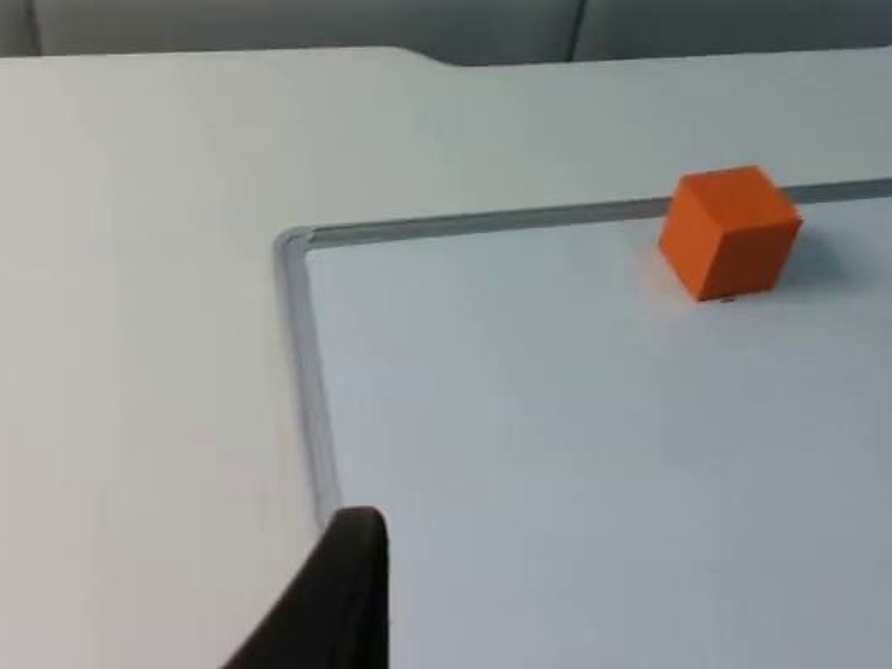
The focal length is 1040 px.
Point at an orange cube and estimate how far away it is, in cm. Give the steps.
Location: (731, 222)
Edge pixels: (659, 243), (801, 220)
Size in the image = sqrt((801 - 659)**2 + (243 - 220)**2) = 144 px
Real size ~ 7.8 cm
Depth = focal length * real size / size in the image = 1040 * 7.8 / 144 = 56.3 cm
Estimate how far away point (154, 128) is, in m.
0.633
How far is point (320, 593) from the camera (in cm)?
9.1
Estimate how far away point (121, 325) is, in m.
0.523
